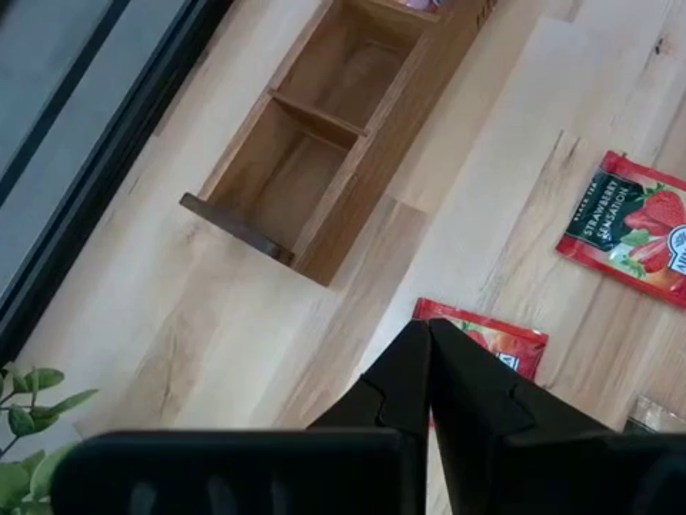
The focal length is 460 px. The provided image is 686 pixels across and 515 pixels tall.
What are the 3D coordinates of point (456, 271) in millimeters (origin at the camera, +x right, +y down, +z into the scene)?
(66, 8, 262)

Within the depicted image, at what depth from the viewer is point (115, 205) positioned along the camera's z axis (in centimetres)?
35.8

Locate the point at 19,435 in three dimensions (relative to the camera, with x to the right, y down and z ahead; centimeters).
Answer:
(-15.5, 8.6, 23.7)

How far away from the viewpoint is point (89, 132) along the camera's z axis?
5.490ft

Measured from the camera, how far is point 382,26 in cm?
29.0

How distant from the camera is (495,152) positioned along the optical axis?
0.272 m

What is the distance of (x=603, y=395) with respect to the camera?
0.221m

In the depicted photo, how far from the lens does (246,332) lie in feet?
0.974

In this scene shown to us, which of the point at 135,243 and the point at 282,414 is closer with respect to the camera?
the point at 282,414

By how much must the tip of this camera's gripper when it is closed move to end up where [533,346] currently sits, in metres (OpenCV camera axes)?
(0.080, 0.027, 0.129)

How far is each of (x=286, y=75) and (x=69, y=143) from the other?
5.598 feet

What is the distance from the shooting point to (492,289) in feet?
0.829

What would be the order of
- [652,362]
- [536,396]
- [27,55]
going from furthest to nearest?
[27,55] > [652,362] > [536,396]

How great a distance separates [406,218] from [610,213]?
11.5 cm

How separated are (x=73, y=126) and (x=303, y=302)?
5.748ft

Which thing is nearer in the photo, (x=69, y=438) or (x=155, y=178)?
(x=69, y=438)

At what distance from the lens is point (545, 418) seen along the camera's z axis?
0.193 feet

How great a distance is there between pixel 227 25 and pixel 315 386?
0.282 m

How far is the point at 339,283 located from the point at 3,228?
5.935 feet

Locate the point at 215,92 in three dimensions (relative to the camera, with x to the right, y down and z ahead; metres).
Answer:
(-0.094, -0.123, 0.356)

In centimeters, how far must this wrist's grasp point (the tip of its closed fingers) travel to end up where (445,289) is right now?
15.9

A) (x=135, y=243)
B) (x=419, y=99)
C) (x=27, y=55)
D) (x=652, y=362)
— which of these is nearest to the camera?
(x=652, y=362)

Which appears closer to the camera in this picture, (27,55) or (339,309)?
(339,309)

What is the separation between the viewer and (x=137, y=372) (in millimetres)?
316

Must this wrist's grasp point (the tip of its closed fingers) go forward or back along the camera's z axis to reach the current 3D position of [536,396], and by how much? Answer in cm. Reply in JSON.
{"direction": "back", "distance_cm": 4.3}

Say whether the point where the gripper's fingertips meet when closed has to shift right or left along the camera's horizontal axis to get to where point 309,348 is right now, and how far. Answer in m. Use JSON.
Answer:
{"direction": "left", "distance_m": 0.040}

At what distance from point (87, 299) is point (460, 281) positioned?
10.29 inches
